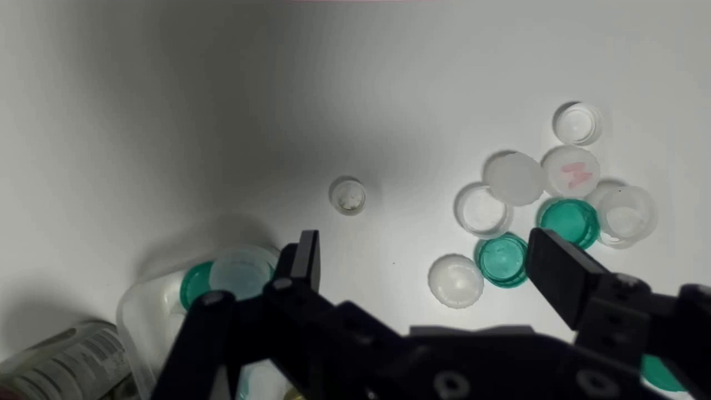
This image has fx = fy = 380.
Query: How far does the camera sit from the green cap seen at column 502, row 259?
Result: I'd say 29 cm.
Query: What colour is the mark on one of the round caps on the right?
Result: The mark is pink.
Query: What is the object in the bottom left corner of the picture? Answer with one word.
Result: Can
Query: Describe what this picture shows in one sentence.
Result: A dark gripper is held over a pale surface scattered with white, clear and green plastic caps, with a clear container holding more caps and a printed can at the lower left.
